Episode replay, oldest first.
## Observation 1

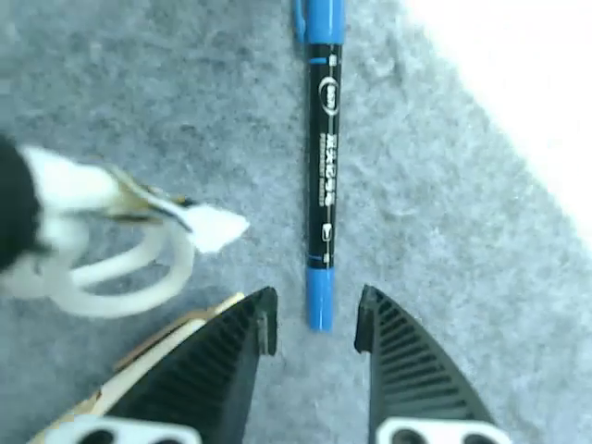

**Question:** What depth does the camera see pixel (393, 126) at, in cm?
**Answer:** ~15.0 centimetres

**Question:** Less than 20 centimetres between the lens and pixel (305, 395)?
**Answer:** yes

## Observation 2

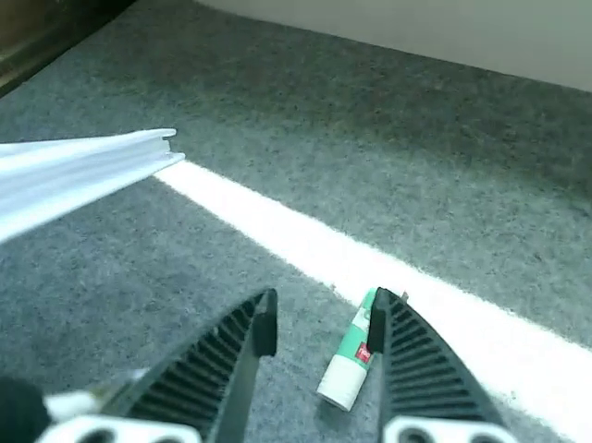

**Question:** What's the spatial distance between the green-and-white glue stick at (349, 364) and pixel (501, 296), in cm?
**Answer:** ~9.7 centimetres

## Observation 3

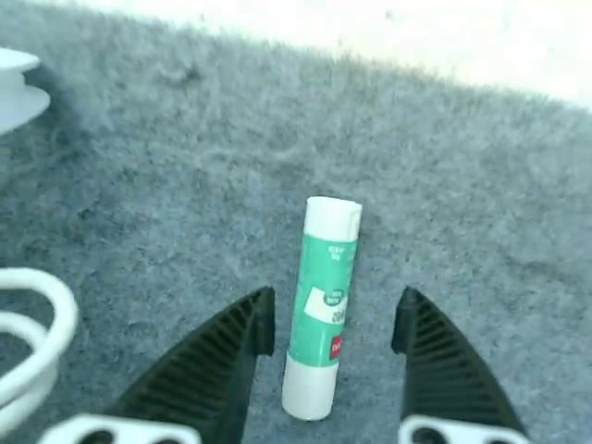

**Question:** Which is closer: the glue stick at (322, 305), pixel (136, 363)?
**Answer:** the glue stick at (322, 305)

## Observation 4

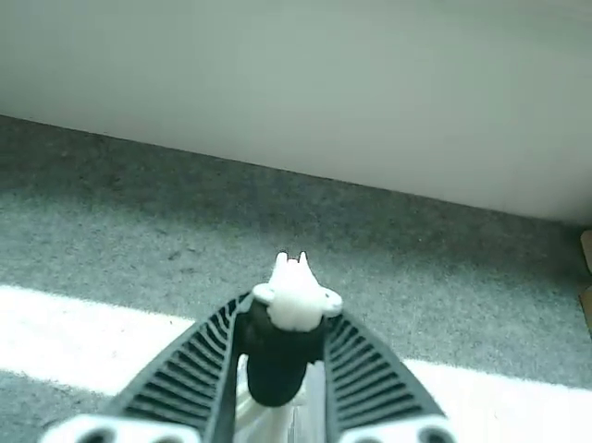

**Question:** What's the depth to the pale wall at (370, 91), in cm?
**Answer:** ~38.9 centimetres

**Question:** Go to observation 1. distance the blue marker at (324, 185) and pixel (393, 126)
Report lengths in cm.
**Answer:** ~3.2 centimetres

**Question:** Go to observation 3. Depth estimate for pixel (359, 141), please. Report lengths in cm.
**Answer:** ~16.5 centimetres

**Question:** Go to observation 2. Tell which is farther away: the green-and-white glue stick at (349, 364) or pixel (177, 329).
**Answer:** pixel (177, 329)

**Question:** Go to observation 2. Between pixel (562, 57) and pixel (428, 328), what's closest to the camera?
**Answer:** pixel (428, 328)

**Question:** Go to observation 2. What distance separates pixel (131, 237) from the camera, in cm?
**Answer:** ~31.8 centimetres

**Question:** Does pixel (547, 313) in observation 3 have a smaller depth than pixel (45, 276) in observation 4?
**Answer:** yes

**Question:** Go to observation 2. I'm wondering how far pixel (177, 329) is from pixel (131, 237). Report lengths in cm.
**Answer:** ~9.3 centimetres

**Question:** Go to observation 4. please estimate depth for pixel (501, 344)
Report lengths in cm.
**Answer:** ~39.3 centimetres

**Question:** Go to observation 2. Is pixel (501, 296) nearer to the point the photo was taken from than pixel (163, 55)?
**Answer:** yes

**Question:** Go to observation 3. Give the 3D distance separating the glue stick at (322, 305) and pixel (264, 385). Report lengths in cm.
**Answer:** ~5.1 centimetres

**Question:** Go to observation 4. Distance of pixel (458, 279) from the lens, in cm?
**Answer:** ~42.9 centimetres

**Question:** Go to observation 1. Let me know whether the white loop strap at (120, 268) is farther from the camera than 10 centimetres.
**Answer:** yes

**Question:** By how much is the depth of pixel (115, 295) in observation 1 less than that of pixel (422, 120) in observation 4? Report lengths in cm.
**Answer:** 24.7 centimetres

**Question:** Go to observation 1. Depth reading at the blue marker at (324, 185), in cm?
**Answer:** ~15.0 centimetres

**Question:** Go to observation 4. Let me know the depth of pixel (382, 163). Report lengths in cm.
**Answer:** ~45.7 centimetres

